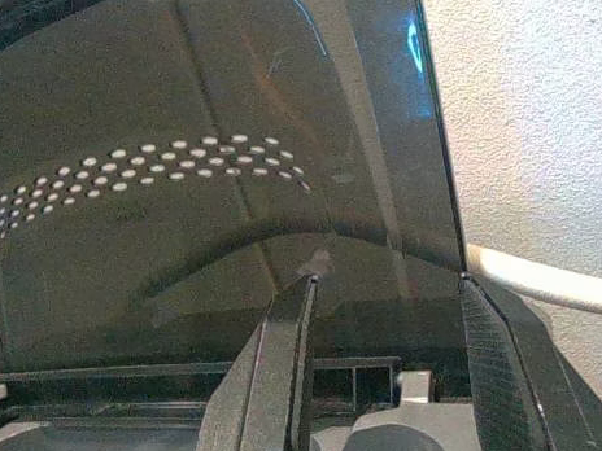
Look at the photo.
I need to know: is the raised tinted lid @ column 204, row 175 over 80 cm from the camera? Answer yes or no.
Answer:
No
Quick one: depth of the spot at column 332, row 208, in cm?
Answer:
28.2 cm, roughly.
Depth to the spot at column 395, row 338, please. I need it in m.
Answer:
That's 0.278 m.
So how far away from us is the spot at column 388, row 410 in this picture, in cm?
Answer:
Looks like 25.2 cm.
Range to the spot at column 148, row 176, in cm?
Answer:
Close to 33.5 cm.
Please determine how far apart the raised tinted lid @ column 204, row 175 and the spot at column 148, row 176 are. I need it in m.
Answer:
~0.041 m
